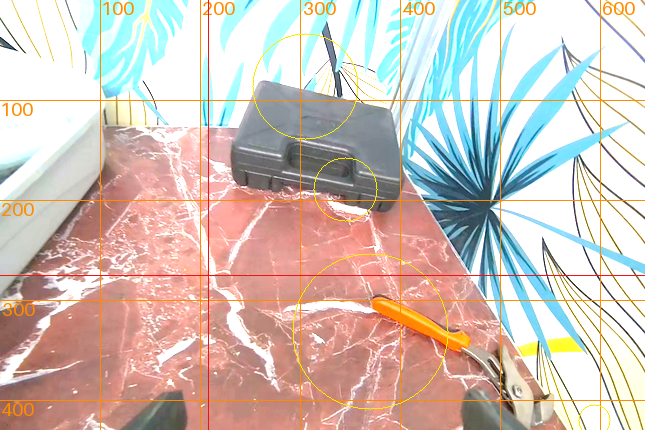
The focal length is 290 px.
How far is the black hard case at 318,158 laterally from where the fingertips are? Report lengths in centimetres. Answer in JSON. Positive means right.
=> {"right_cm": -0.8}
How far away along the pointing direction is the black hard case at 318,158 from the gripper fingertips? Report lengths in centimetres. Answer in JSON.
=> {"answer_cm": 34.3}
